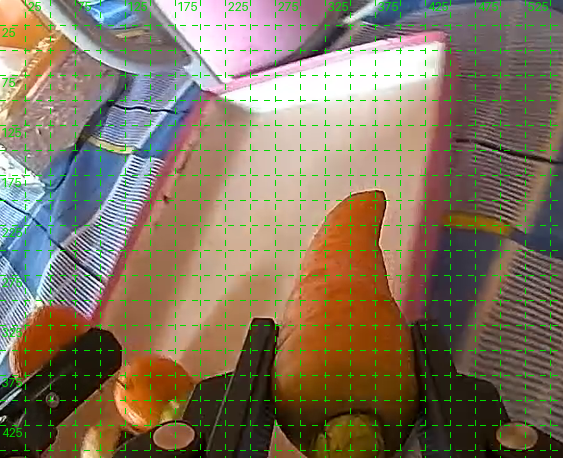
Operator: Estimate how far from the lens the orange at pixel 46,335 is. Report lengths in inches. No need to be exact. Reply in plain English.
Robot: I'd say 7 inches.
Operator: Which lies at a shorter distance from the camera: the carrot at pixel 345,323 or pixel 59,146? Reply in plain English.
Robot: The carrot at pixel 345,323 is nearer.
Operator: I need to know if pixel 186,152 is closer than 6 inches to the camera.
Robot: No.
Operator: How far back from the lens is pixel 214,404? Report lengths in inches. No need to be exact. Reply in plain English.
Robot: Pixel 214,404 sits about 4 inches away.
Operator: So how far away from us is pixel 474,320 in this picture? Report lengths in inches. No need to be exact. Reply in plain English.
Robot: Estimated at 8 inches.
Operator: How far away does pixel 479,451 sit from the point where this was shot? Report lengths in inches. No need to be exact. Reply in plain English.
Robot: It's about 3 inches away.
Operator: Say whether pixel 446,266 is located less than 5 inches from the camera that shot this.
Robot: No.
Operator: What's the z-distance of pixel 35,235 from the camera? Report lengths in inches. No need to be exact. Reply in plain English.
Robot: 20 inches.
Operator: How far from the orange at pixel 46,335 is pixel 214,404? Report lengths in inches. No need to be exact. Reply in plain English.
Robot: That's roughly 5 inches.
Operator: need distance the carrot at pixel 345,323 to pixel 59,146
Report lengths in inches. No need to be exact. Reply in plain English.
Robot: They're about 20 inches apart.
